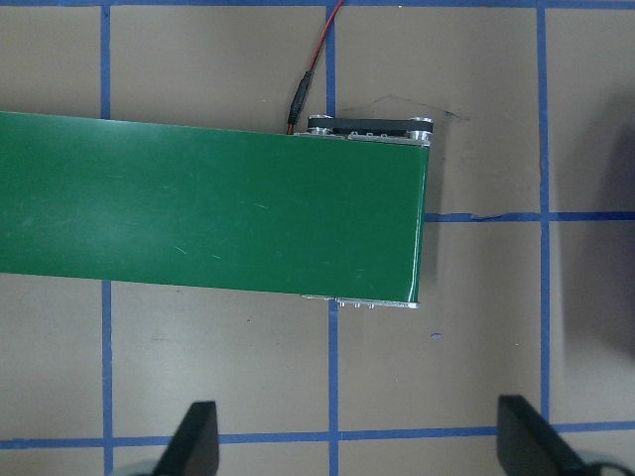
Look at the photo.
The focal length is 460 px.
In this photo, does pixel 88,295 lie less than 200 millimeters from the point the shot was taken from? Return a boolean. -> false
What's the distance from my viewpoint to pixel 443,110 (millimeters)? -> ~513 millimeters
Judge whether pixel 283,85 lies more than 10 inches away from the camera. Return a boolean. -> true
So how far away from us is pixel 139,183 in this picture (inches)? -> ~17.0 inches
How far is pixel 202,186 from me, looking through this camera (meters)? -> ~0.434 meters
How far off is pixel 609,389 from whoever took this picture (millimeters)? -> ~524 millimeters
